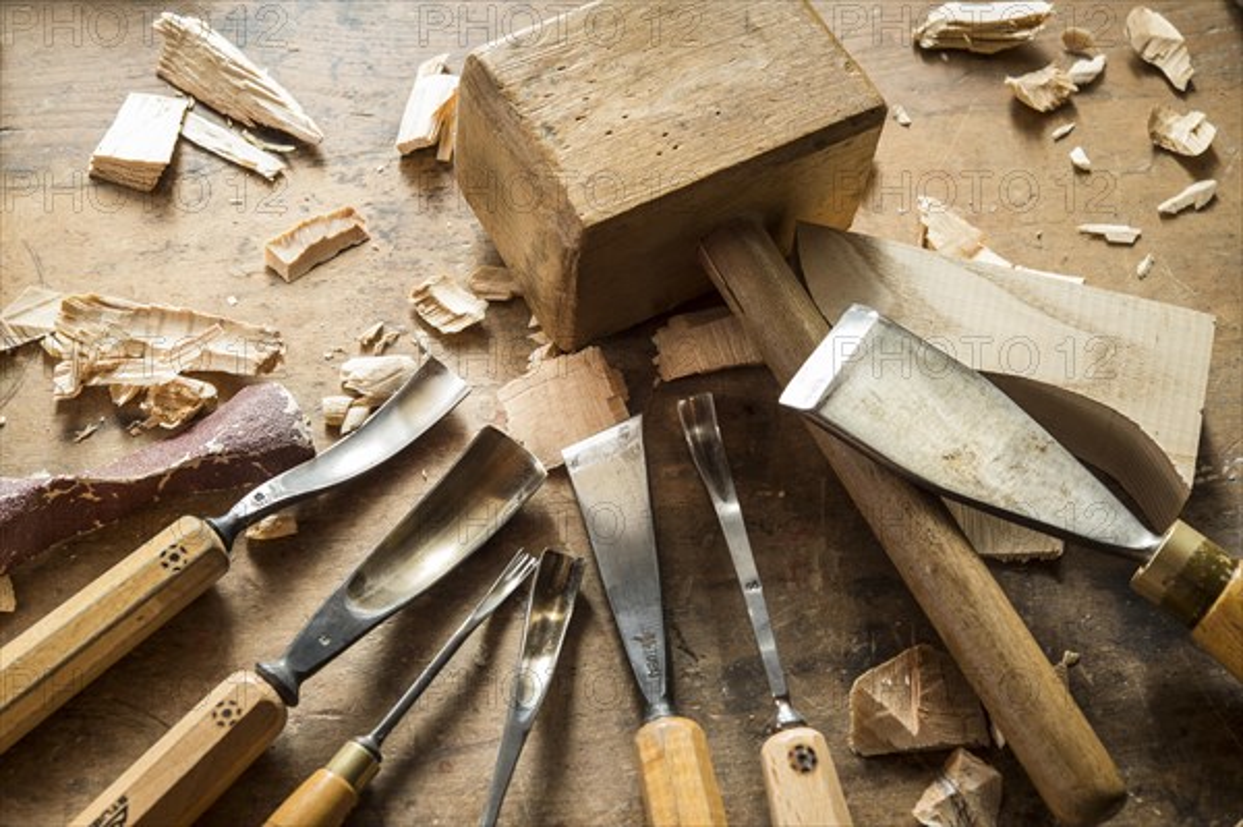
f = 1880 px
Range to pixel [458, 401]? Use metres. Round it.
It's 0.53 m away.
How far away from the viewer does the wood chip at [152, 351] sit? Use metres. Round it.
About 0.54 m.
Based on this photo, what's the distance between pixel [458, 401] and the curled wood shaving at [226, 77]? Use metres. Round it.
0.14 m
